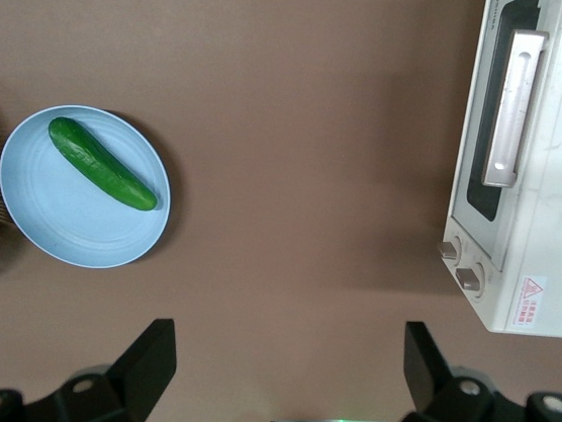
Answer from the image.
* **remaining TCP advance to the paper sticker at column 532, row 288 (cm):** 20
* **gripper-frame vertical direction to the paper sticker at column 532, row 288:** down
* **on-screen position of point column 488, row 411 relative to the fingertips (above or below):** below
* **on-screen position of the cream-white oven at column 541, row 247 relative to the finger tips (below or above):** above
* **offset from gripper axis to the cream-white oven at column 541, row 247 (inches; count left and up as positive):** -8, -1
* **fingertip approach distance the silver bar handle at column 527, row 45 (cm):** 19
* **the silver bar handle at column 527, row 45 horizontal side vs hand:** right
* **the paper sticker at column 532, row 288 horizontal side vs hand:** right
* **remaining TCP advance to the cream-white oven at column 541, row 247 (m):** 0.19
